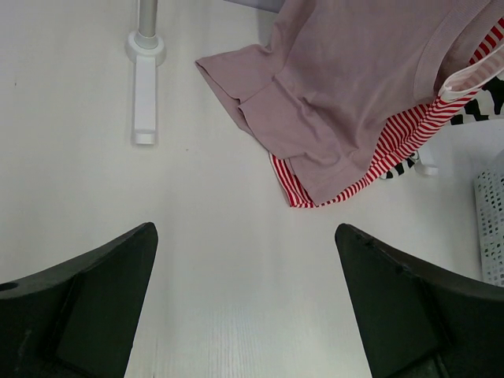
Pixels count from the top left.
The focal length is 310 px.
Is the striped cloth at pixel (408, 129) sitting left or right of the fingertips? Right
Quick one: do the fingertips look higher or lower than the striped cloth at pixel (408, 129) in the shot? Lower
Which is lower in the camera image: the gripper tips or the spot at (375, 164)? The gripper tips
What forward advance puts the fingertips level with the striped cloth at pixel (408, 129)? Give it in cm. 29.4 cm
